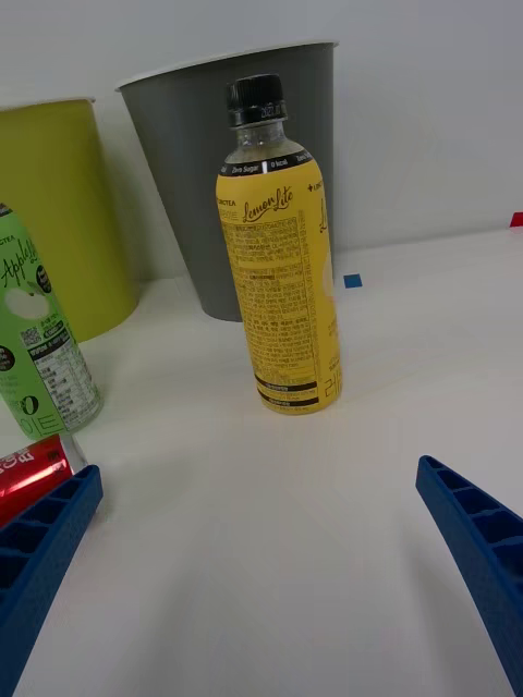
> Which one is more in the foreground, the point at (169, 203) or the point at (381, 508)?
point at (381, 508)
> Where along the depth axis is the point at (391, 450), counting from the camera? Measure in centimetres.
26.0
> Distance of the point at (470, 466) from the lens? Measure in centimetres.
23.9
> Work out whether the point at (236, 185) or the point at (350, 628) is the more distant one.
point at (236, 185)
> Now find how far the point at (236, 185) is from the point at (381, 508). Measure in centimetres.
18.8
